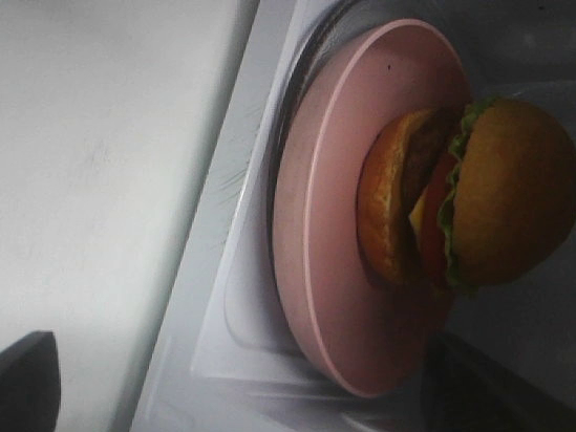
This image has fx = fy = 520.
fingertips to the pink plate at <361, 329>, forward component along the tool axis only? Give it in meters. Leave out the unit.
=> 0.173
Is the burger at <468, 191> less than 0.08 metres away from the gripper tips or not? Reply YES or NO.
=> NO
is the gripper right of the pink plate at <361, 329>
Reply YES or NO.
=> NO
